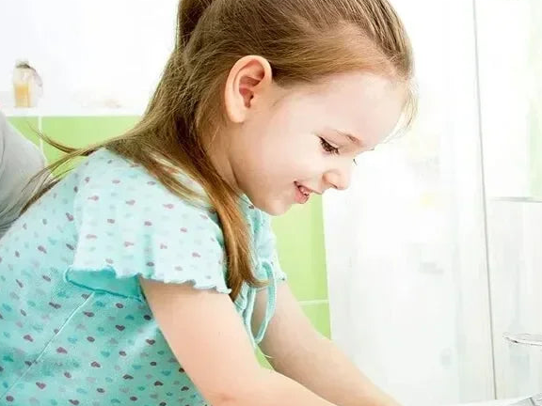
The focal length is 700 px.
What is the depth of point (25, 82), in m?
1.14
